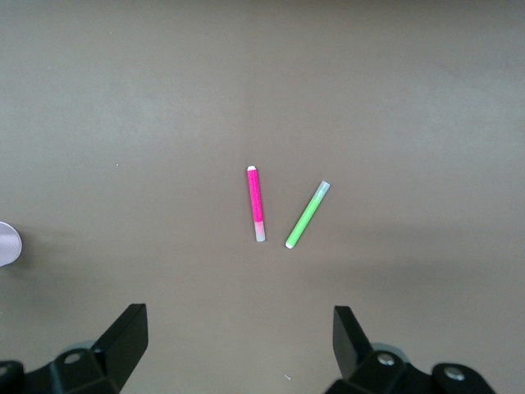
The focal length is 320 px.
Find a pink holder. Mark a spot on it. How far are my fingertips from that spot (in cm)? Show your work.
Where the fingertips would meet: pixel (243, 313), depth ≈ 16.4 cm
Pink holder: pixel (7, 244), depth ≈ 55.6 cm
Forward = object depth − fingertip depth = 55.6 − 16.4 = 39.2 cm
Right of the fingertips ≈ -44.4 cm
Down from the fingertips ≈ 2.1 cm
Distance = √(forward² + right² + down²) = √(39.2² + (-44.4)² + 2.1²) = 59.3 cm
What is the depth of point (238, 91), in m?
0.54
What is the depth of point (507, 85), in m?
0.53
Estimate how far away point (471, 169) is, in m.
0.55
